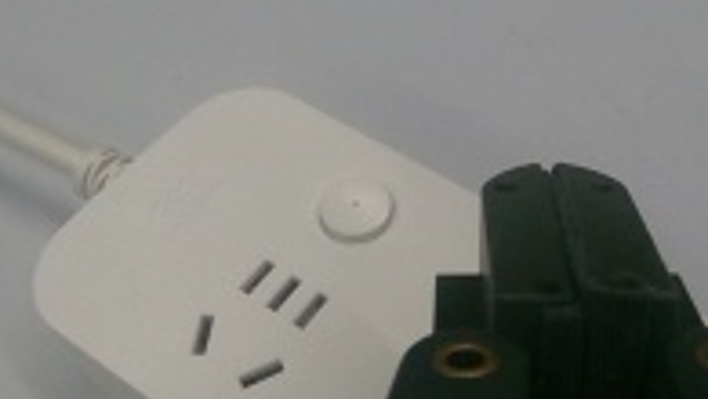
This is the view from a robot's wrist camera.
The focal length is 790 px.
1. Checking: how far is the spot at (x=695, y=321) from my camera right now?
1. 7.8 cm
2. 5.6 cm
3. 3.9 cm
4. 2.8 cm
1
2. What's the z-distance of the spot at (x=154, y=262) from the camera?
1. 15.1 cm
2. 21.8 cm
1
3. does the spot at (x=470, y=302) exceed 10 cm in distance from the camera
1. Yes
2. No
2
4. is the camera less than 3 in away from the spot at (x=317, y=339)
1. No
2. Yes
1
